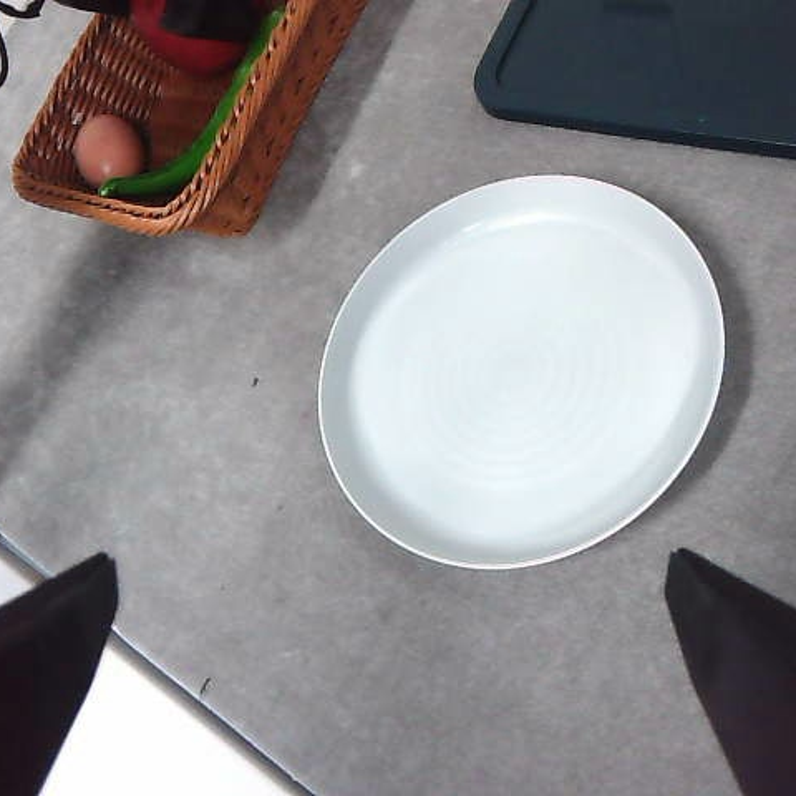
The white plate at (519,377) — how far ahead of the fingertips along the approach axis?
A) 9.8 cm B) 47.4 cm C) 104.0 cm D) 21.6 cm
D
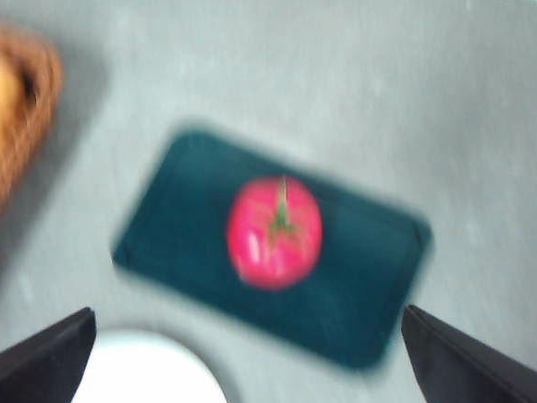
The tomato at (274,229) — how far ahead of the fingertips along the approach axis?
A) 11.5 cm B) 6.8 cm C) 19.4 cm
C
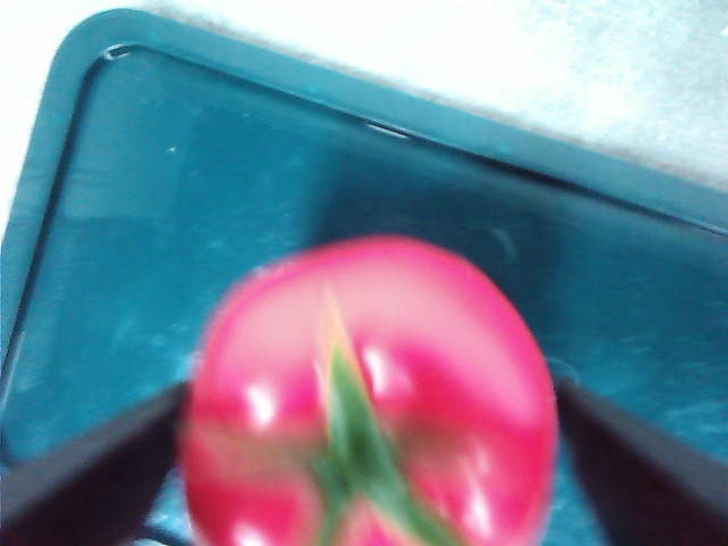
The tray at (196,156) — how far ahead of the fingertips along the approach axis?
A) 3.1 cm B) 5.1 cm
B
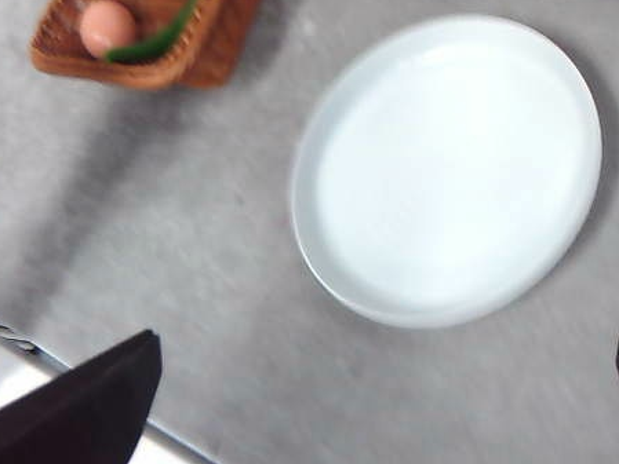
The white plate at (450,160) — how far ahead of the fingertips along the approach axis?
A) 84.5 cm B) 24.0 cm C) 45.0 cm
B
